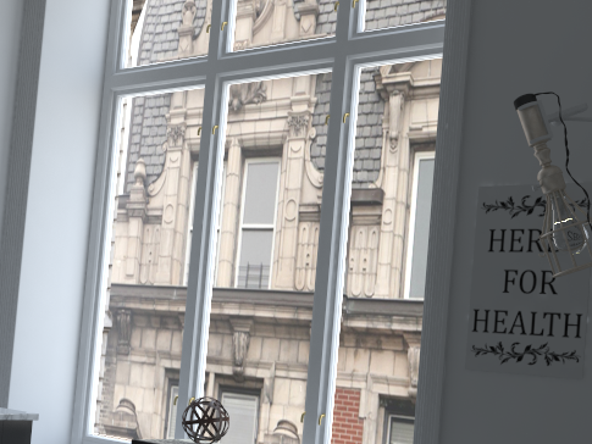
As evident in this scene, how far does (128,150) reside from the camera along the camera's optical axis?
4.12 meters

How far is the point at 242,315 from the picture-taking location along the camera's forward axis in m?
3.64

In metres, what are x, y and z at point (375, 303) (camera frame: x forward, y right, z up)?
(3.30, 0.24, -0.25)

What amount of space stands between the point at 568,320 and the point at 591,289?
89 mm

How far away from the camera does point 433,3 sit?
333 centimetres

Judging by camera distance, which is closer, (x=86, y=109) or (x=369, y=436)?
(x=369, y=436)

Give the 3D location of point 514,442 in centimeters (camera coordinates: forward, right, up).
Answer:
(256, 52, -53)

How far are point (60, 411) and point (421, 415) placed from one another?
1771 mm

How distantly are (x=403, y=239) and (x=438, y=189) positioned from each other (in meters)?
0.49

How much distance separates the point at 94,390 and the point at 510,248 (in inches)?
78.8

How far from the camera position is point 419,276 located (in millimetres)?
3217

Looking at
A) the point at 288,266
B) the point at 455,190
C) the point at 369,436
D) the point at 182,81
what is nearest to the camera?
the point at 455,190

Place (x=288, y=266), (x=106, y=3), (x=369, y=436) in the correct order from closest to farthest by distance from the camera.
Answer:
(x=369, y=436), (x=288, y=266), (x=106, y=3)

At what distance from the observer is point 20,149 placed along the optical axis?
3964 mm

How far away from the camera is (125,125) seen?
4160 millimetres

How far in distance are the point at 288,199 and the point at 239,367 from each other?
588mm

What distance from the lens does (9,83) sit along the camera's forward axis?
157 inches

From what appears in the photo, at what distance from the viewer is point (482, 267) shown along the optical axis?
2.68 meters

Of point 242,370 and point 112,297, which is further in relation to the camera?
point 112,297

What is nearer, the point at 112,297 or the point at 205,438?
the point at 205,438

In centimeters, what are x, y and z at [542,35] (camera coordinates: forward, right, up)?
(268, 60, 45)

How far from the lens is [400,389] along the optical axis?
3.20 meters

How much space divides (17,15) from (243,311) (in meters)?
1.40
